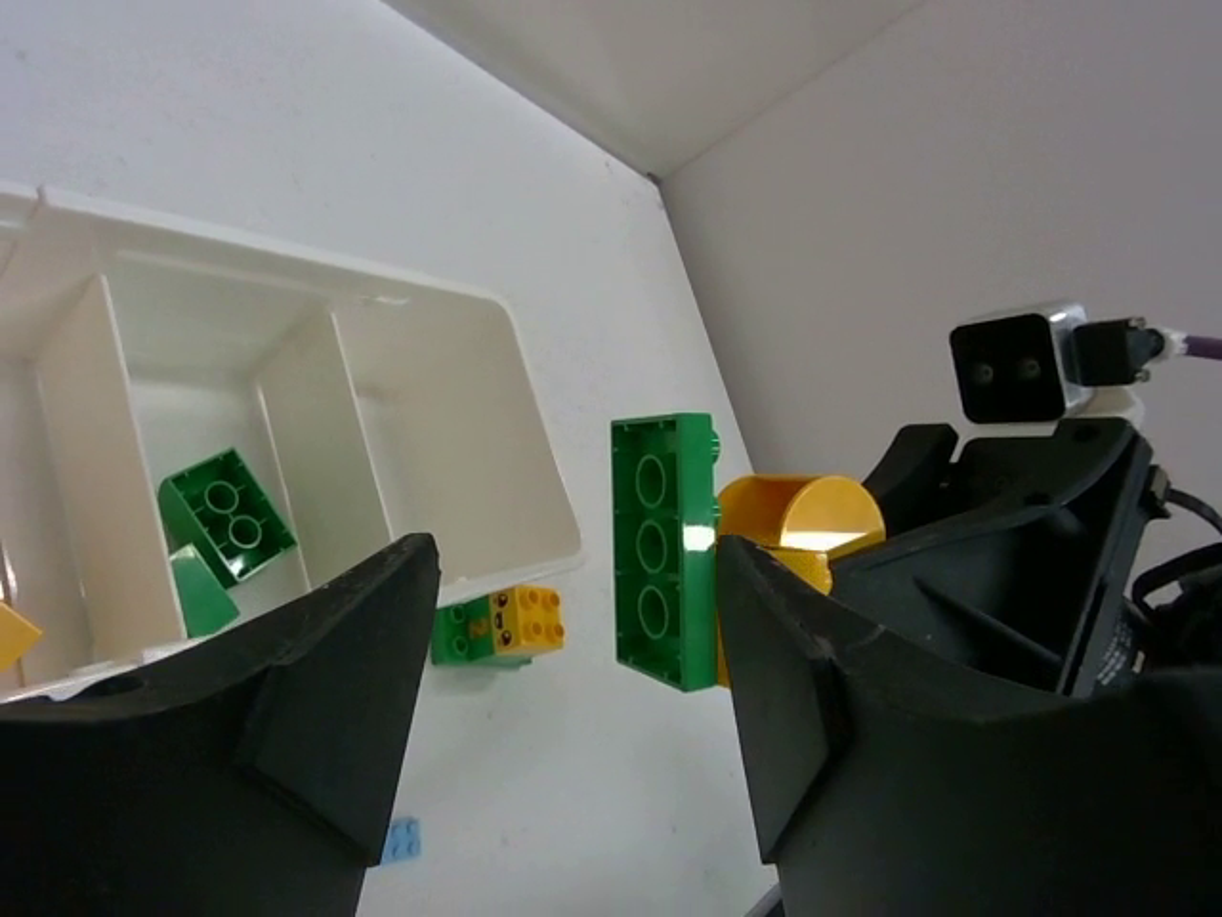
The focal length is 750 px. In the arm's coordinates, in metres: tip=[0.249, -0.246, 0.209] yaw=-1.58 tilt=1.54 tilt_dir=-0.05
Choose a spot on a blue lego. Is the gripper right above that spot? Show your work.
Blue lego: at (401, 849)
Going straight down, the gripper lands at: (145, 745)
Offset right in the image ≈ 0.113 m
Offset up in the image ≈ -0.020 m
Image right, in the arm's axes = (cos(yaw), sin(yaw)) = (cos(-1.58), sin(-1.58)) = (-0.009, -1.000)
Image up, in the arm's axes = (-sin(yaw), cos(yaw)) = (1.000, -0.009)
Move = offset right × image right + offset up × image up = 0.113 × (-0.009, -1.000) + (-0.020) × (1.000, -0.009) = (-0.021, -0.113) m
Target = tip + move = (0.249, -0.246) + (-0.021, -0.113) = (0.228, -0.359) m
Length of the move = √((-0.021)² + (-0.113)²) = 0.115 m
Lined up (within 0.02 m)? 0.115 ≥ 0.02, so no
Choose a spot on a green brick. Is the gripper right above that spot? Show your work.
Green brick: at (663, 457)
Going straight down, the gripper lands at: (145, 745)
Offset right in the image ≈ 0.020 m
Offset up in the image ≈ 0.031 m
Image right, in the arm's axes = (cos(yaw), sin(yaw)) = (cos(-1.58), sin(-1.58)) = (-0.009, -1.000)
Image up, in the arm's axes = (-sin(yaw), cos(yaw)) = (1.000, -0.009)
Move = offset right × image right + offset up × image up = 0.020 × (-0.009, -1.000) + 0.031 × (1.000, -0.009) = (0.031, -0.020) m
Target = tip + move = (0.249, -0.246) + (0.031, -0.020) = (0.280, -0.266) m
Length of the move = √(0.031² + (-0.020)²) = 0.037 m
Lined up (within 0.02 m)? 0.037 ≥ 0.02, so no
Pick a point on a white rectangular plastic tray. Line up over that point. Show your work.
White rectangular plastic tray: at (167, 342)
Going straight down, the gripper lands at: (145, 745)
Offset right in the image ≈ -0.052 m (as if seen from straight overhead; perspective puts the point's pixel right of the landing spot)
Offset up in the image ≈ 0.139 m
Image right, in the arm's axes = (cos(yaw), sin(yaw)) = (cos(-1.58), sin(-1.58)) = (-0.009, -1.000)
Image up, in the arm's axes = (-sin(yaw), cos(yaw)) = (1.000, -0.009)
Move = offset right × image right + offset up × image up = -0.052 × (-0.009, -1.000) + 0.139 × (1.000, -0.009) = (0.139, 0.051) m
Target = tip + move = (0.249, -0.246) + (0.139, 0.051) = (0.388, -0.195) m
Length of the move = √(0.139² + 0.051²) = 0.148 m
Lined up before moving (within 0.02 m)? 0.148 ≥ 0.02, so no
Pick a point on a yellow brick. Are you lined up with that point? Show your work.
Yellow brick: at (527, 625)
Going straight down, the gripper lands at: (145, 745)
Offset right in the image ≈ 0.134 m
Offset up in the image ≈ 0.077 m
Image right, in the arm's axes = (cos(yaw), sin(yaw)) = (cos(-1.58), sin(-1.58)) = (-0.009, -1.000)
Image up, in the arm's axes = (-sin(yaw), cos(yaw)) = (1.000, -0.009)
Move = offset right × image right + offset up × image up = 0.134 × (-0.009, -1.000) + 0.077 × (1.000, -0.009) = (0.076, -0.135) m
Target = tip + move = (0.249, -0.246) + (0.076, -0.135) = (0.325, -0.381) m
Length of the move = √(0.076² + (-0.135)²) = 0.155 m
Lined up (within 0.02 m)? 0.155 ≥ 0.02, so no
